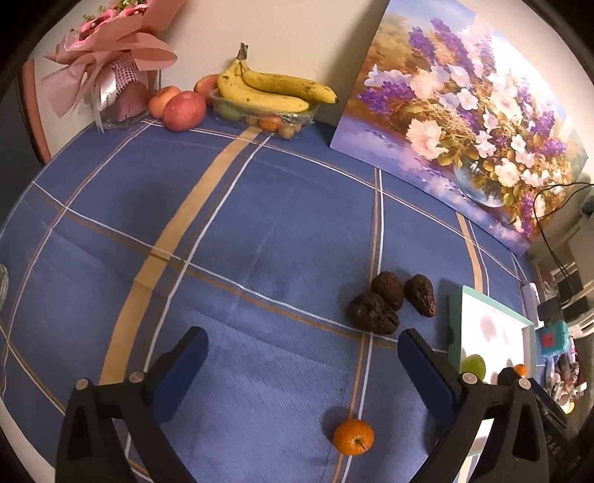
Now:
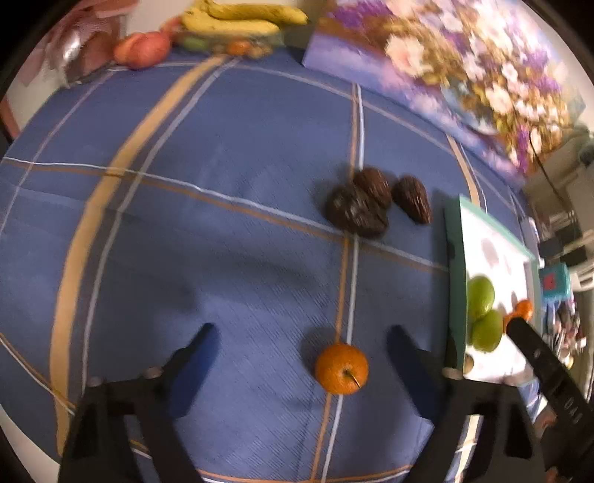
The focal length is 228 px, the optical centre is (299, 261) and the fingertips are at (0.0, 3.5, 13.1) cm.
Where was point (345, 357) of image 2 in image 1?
[357, 429]
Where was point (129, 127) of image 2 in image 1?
[172, 207]
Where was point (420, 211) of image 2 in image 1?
[426, 307]
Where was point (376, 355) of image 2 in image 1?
[381, 427]
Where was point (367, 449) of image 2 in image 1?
out of view
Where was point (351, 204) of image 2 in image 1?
[371, 312]
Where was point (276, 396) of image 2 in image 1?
[301, 456]
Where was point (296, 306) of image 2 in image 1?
[321, 390]
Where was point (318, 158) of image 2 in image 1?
[345, 261]
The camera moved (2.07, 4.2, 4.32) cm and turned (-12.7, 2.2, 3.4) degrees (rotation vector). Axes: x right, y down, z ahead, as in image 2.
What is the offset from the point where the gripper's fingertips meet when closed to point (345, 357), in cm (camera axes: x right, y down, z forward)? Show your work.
Same point in image 1: (357, 429)
Lens distortion: too large to triangulate
Estimated depth: about 13.5 cm
Right of the camera: about 2.9 cm
Down from the camera: about 6.2 cm
From the fingertips = (right, down, depth) - fingertips = (2.9, 6.2, 13.5) - (0.0, 3.5, 13.1) = (2.9, 2.7, 0.4) cm
Is that point where the fingertips would close? no
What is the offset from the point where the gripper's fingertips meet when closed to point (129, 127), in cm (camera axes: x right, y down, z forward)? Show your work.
Same point in image 1: (172, 207)
Lens distortion: too large to triangulate
Estimated depth: about 16.6 cm
Right of the camera: about -18.9 cm
Down from the camera: about -14.8 cm
From the fingertips = (right, down, depth) - fingertips = (-18.9, -14.8, 16.6) - (0.0, 3.5, 13.1) = (-18.9, -18.3, 3.5) cm
Is that point where the fingertips would close? no
